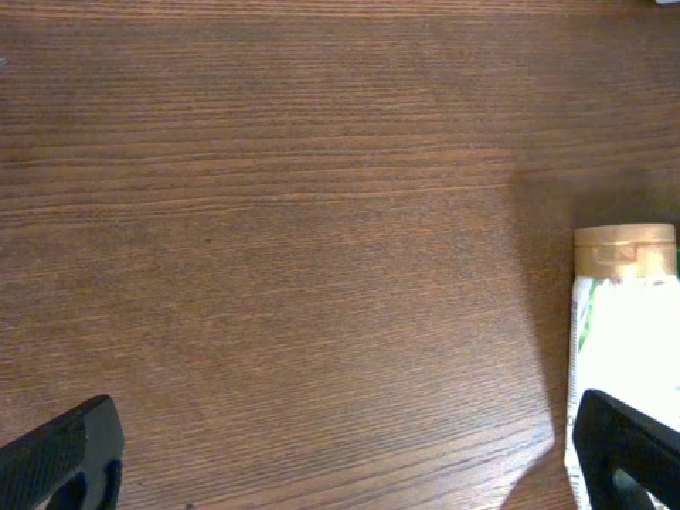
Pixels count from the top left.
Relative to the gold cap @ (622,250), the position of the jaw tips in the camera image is lower.
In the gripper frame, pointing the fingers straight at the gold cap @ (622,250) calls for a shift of 14.1 centimeters right and 2.9 centimeters down.
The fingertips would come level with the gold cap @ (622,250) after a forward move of 14.4 centimeters.
